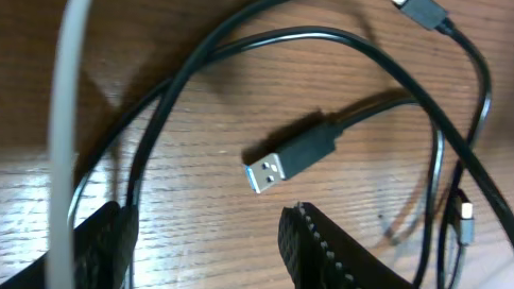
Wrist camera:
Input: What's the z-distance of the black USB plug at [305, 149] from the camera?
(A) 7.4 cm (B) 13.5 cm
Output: (B)
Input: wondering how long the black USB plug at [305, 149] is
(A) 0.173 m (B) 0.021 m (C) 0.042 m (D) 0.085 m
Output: (C)
